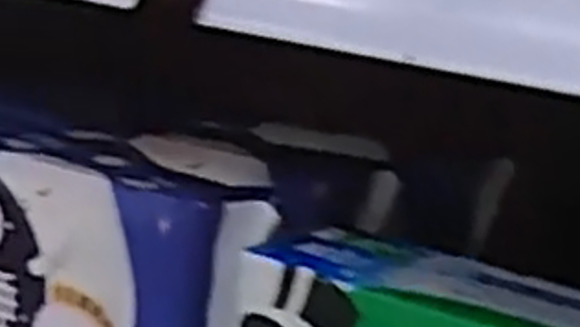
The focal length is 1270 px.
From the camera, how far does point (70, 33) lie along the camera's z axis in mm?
349

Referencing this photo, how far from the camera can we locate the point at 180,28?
0.988ft

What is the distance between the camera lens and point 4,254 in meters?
0.373

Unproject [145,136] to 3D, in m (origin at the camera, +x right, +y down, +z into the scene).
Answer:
(-0.048, -0.009, 0.421)

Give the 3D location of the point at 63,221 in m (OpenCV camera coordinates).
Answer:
(-0.065, 0.017, 0.362)

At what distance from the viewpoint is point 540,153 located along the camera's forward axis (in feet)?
1.376

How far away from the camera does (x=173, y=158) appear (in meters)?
0.409

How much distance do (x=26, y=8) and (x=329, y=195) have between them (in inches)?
4.32

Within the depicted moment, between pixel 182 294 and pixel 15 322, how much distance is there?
0.209ft

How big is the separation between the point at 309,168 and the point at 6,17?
0.360ft

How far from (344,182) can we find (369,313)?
98 mm

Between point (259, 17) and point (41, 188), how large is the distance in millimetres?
114

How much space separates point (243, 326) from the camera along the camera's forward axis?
0.329 m

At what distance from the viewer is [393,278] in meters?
0.316

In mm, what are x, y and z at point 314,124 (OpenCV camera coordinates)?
(9, -14, 450)

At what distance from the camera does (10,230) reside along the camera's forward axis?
372 mm

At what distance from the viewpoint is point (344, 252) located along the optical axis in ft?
1.100
